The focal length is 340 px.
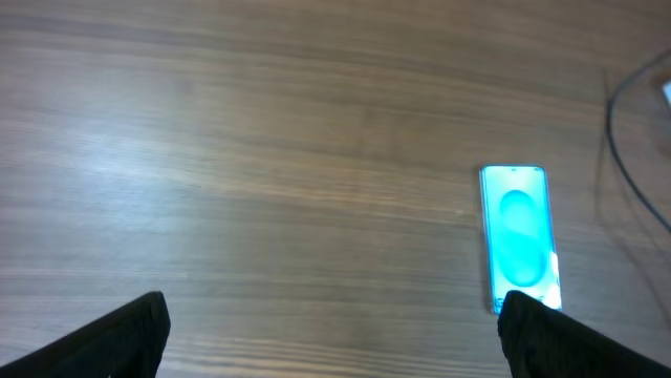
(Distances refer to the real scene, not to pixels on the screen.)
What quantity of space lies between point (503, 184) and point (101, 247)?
0.372 meters

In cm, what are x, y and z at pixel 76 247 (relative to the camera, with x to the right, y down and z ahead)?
(-21.4, 4.7, 27.7)

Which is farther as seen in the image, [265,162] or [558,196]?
[558,196]

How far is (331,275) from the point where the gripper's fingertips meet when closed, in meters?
0.215

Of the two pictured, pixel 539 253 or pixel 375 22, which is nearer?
pixel 539 253

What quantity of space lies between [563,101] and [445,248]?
22.2cm

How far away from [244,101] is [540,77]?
323 millimetres

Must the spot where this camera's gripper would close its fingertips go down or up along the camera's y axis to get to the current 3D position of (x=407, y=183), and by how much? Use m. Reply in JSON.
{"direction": "up", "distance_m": 0.041}

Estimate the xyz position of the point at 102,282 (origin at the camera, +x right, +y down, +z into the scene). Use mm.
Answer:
(-192, 76, 276)

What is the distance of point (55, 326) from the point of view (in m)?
0.265

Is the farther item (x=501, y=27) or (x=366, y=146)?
(x=501, y=27)

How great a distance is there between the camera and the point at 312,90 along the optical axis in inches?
13.08

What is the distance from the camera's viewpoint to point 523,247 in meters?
0.331

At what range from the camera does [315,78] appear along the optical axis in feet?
1.099

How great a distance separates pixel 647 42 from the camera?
1.346ft

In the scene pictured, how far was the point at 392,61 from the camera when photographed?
35.1cm

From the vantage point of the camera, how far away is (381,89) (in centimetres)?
34.4

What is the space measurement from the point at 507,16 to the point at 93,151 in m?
0.448

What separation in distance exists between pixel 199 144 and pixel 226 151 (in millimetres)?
25

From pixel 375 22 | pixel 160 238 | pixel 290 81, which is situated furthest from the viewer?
pixel 375 22

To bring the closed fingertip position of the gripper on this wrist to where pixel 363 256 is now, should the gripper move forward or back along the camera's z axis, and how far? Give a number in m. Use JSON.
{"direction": "forward", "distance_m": 0.218}

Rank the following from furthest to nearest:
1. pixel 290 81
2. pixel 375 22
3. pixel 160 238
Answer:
pixel 375 22 > pixel 290 81 > pixel 160 238

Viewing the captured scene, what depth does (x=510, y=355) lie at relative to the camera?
0.091 metres

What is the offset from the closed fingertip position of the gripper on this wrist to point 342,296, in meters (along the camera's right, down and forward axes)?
(0.007, 0.061, 0.209)

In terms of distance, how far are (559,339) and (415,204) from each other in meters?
0.261

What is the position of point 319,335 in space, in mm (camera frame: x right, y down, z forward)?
(-15, 127, 296)

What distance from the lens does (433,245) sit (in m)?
0.326
